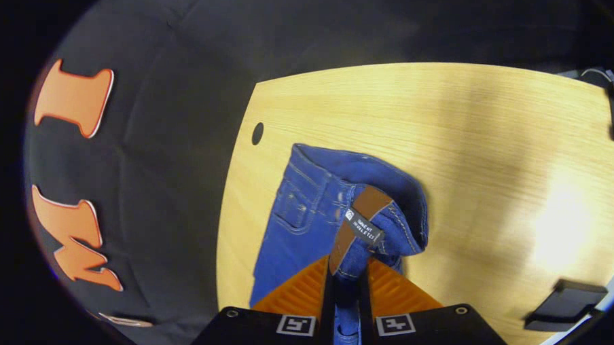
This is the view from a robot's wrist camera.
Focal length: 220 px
How big is the depth gap between the back pocket located at (297,205) and the table located at (483,154) in cm? Tell me briefly.
=> 16.2 cm.
How far is the table located at (483,154) to the back pocket located at (297,205) in cm? Tell me briefly.
=> Roughly 24.1 cm in a straight line.
Give me the depth of point (241,219). Use cm. Tell me briefly.
=> 49.7 cm or so.
Quick one: point (280,106) or point (188,130), which is farther out from the camera? Answer in a sentence.
=> That's point (188,130).
Quick one: depth of point (464,187) in cm? Answer in a sentence.
=> That's 15.3 cm.
the depth at point (435,229) in cm? Answer in a sentence.
=> Point (435,229) sits about 16.7 cm away.
What is the true 3D distance from point (442,23) to point (280,106) in cm? Tell me briefly.
=> Approximately 52.2 cm.
Is point (423,236) more in the foreground than point (442,23)? True or false?
=> True.
